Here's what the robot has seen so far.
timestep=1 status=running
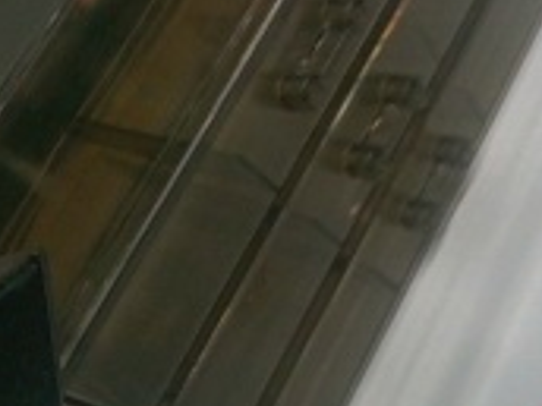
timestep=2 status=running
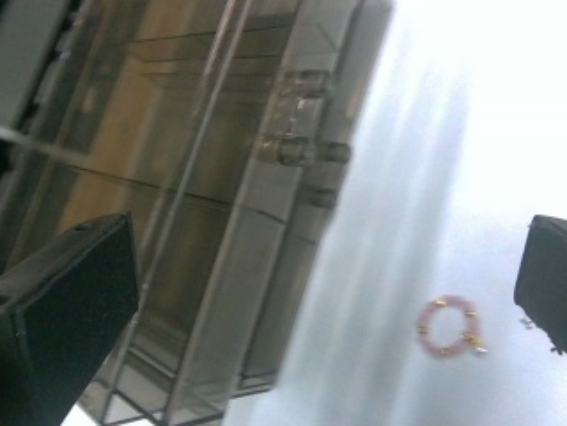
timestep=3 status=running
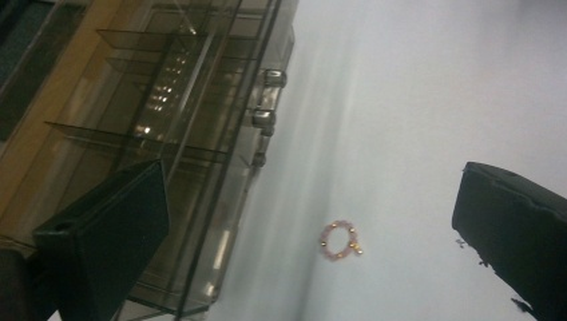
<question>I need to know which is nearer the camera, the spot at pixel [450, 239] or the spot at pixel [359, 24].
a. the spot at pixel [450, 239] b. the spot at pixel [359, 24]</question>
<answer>a. the spot at pixel [450, 239]</answer>
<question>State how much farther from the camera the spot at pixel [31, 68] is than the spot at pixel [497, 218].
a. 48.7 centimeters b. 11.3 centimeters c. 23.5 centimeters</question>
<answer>b. 11.3 centimeters</answer>
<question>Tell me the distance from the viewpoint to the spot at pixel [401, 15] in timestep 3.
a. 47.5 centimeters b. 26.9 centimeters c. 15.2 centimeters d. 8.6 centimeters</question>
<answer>b. 26.9 centimeters</answer>
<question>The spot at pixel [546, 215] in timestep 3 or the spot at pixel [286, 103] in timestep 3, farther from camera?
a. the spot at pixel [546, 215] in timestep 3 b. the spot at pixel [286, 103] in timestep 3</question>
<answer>b. the spot at pixel [286, 103] in timestep 3</answer>
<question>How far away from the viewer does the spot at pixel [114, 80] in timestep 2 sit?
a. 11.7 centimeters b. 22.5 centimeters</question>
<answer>b. 22.5 centimeters</answer>
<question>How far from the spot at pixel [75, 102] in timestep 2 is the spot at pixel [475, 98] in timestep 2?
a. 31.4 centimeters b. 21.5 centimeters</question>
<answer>b. 21.5 centimeters</answer>
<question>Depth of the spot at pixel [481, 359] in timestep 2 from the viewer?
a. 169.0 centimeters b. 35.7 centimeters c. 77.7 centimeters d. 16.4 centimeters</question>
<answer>d. 16.4 centimeters</answer>
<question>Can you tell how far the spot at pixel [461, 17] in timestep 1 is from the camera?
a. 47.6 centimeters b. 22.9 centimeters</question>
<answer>b. 22.9 centimeters</answer>
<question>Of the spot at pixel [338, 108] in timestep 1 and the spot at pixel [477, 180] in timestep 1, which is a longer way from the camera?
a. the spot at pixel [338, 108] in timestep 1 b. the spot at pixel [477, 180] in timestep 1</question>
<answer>b. the spot at pixel [477, 180] in timestep 1</answer>
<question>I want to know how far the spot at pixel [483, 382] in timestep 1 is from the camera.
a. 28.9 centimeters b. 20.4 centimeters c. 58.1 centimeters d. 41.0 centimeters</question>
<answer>b. 20.4 centimeters</answer>
